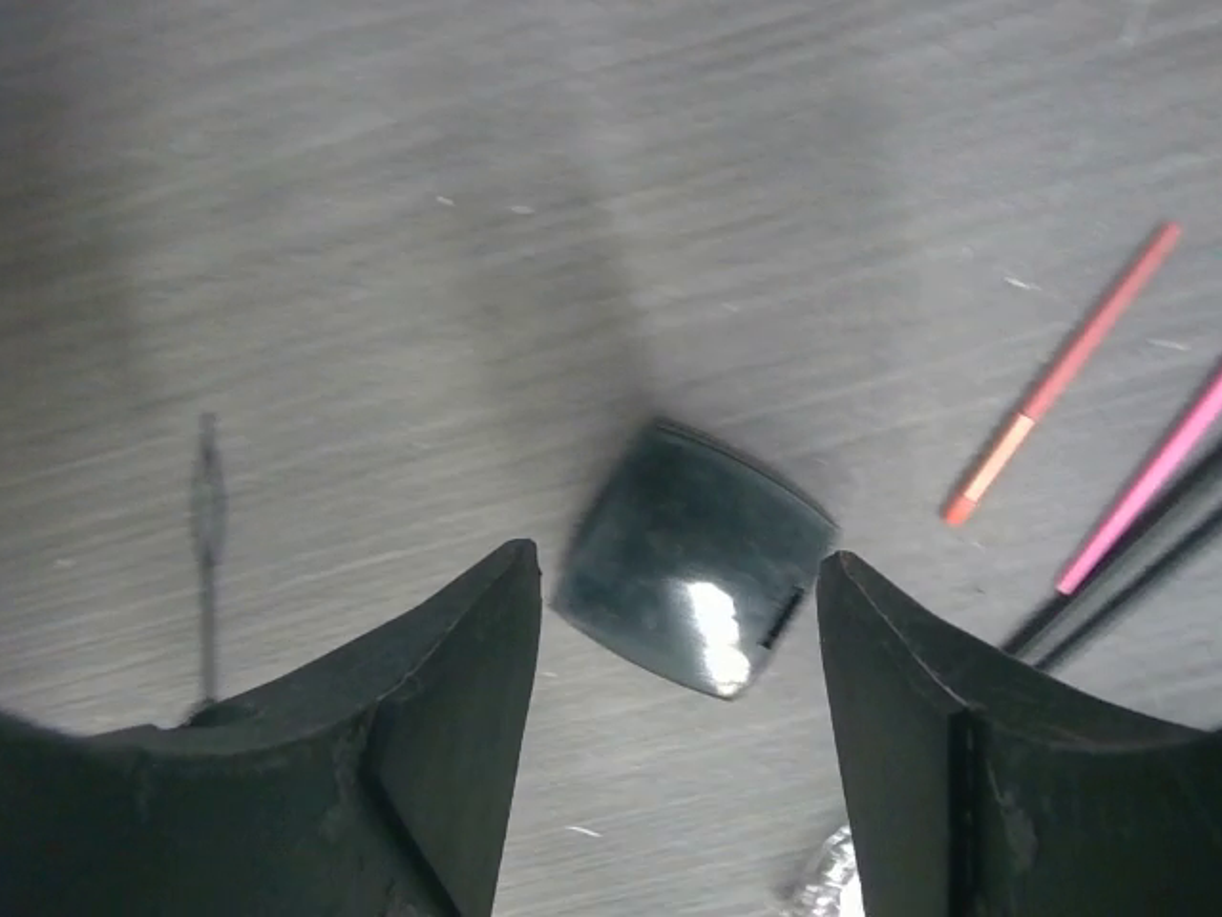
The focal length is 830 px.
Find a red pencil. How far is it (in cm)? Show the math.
Location: (1062, 373)
Opposite edges: (947, 521), (1174, 224)
Apparent size = sqrt((1174 - 947)^2 + (521 - 224)^2) = 374 px
Physical size ≈ 10.6 cm
Depth = focal length * physical size / apparent size = 830 * 10.6 / 374 = 23.5 cm
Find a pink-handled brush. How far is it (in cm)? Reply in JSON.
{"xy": [1186, 436], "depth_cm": 24.2}
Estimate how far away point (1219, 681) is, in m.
0.263
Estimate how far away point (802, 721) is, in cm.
26.5
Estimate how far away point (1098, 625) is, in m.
0.257
